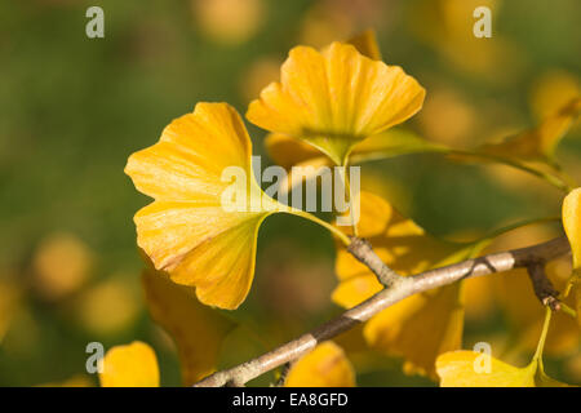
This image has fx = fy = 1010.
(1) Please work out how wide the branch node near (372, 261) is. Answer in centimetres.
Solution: 0.4 centimetres
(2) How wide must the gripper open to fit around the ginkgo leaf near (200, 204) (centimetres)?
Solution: 5.6 centimetres
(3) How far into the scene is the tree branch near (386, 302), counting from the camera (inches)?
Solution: 11.0 inches
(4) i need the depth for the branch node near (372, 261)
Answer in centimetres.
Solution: 28.4 centimetres
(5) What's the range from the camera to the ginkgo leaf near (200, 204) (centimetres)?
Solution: 28.2 centimetres
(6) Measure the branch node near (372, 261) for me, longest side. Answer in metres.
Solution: 0.018 metres
